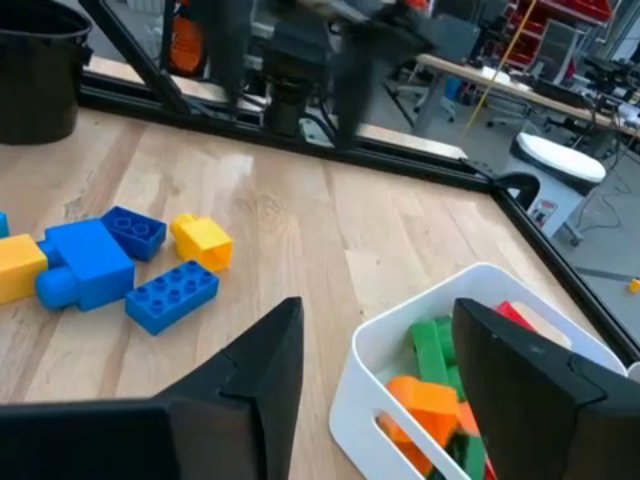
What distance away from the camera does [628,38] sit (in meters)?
4.458

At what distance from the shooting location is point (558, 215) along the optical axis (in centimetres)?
206.6

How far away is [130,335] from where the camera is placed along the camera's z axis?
0.313 meters

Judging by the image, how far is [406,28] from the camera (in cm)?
25.7

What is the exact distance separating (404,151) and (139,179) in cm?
41.3

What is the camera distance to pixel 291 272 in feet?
1.366

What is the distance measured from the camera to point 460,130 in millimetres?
3604

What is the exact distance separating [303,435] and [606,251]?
10.165 feet

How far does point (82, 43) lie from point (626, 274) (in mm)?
3030

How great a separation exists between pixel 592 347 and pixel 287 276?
262 mm

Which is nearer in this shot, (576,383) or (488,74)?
(576,383)

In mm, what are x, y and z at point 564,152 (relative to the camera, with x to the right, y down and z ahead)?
(1169, -418, 2002)

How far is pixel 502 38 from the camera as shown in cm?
225.4

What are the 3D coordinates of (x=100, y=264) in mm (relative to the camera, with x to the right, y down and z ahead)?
(-156, 18, 315)

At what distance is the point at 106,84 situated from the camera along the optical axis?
0.577m

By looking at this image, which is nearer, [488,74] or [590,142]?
[488,74]

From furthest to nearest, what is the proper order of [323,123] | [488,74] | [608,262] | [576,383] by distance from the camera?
[608,262] > [488,74] > [323,123] > [576,383]

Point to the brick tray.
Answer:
[446,347]
